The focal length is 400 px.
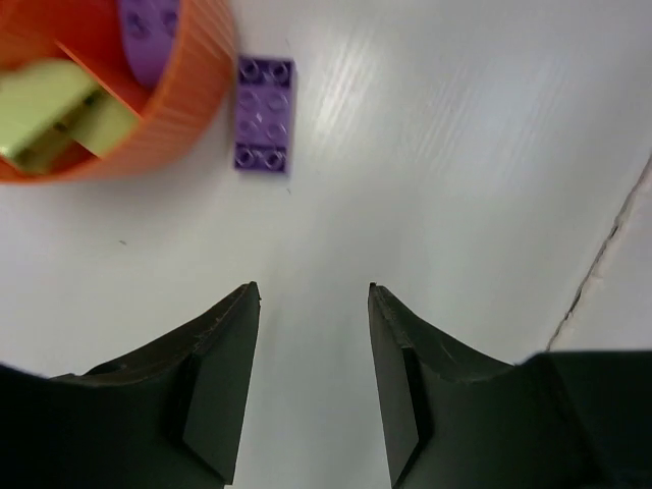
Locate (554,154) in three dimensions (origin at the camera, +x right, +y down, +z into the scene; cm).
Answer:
(13.6, -5.5, 24.0)

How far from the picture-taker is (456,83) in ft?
0.77

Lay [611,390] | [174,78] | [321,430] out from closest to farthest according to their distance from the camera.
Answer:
[611,390] < [174,78] < [321,430]

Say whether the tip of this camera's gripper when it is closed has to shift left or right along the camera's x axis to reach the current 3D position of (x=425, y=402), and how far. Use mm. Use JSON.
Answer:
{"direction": "right", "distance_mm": 22}

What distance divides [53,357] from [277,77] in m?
0.24

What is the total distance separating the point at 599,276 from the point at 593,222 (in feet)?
0.11

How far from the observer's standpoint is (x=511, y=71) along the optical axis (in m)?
0.23

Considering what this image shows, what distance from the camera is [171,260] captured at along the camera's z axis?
0.850ft

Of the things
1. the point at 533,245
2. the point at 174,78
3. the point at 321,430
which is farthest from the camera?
the point at 321,430

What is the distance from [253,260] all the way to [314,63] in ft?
0.41

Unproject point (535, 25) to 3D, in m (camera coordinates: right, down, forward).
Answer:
(0.118, -0.126, 0.227)

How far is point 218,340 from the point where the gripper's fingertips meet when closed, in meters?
0.06

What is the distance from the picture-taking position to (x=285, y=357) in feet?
0.88

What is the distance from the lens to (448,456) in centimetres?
6.1

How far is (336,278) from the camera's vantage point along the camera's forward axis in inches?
10.14

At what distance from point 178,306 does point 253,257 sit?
0.06m

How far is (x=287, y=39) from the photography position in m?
0.23

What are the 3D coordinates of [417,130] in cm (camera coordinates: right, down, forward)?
(5.3, -6.9, 24.0)

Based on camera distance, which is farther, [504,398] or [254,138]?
[254,138]

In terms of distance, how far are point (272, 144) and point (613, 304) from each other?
234mm

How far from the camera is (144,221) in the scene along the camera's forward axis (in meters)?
0.26

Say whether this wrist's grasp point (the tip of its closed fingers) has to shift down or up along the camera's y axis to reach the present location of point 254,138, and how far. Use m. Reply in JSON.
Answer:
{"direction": "up", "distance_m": 0.079}

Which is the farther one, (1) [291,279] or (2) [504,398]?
(1) [291,279]

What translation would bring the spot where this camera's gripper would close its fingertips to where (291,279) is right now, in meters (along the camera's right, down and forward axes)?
(-0.018, 0.004, 0.109)

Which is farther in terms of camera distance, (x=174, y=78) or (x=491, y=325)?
(x=491, y=325)

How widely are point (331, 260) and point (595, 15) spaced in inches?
8.18

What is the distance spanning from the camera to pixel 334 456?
0.28 m
